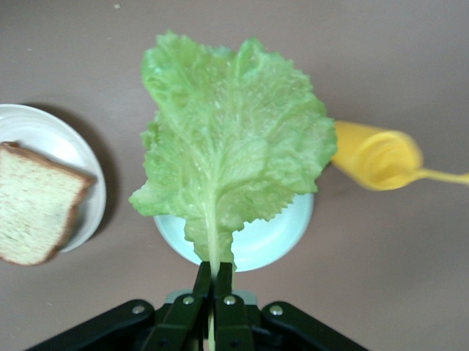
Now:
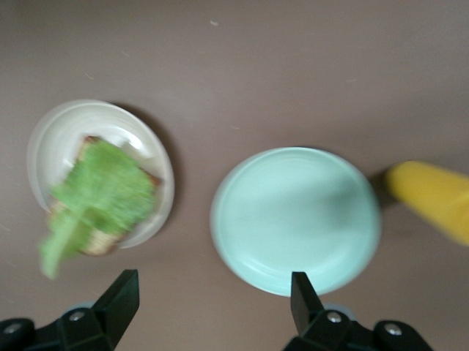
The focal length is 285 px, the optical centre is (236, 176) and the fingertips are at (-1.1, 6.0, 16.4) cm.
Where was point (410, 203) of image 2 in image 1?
[335, 161]
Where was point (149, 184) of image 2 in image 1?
[78, 183]
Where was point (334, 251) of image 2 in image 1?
[275, 228]
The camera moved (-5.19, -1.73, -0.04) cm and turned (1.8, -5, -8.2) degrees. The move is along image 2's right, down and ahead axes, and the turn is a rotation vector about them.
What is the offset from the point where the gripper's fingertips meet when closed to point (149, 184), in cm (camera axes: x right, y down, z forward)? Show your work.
Match in image 1: (78, 183)
Lens distortion: small
With the camera's turn undone = (78, 183) rotated by (-1.8, 5, 8.2) degrees = (109, 172)
Disparity in x = 109 - 149 = -40 px
Pixels from centre = 109 - 236 = -127 px
Depth = (focal length * move right - pixels from centre * move ahead) / disparity = (285 * (-5.19) - (-127) * (-0.04)) / (-40) = (-1479.15 - 5.08) / (-40) = -1484.23 / (-40) = 37.1 cm
Right of the camera = (x - centre x) * depth / focal length = (149 - 236) * 37.1 / 285 = -11.3 cm
Down from the camera = (y - centre y) * depth / focal length = (184 - 176) * 37.1 / 285 = 1.0 cm
From the fingertips = (right, down, depth) - fingertips = (-11.3, 1.0, 37.1) - (-1.1, 6.0, 16.4) = (-10.2, -5.0, 20.7) cm
Between the fingers? no
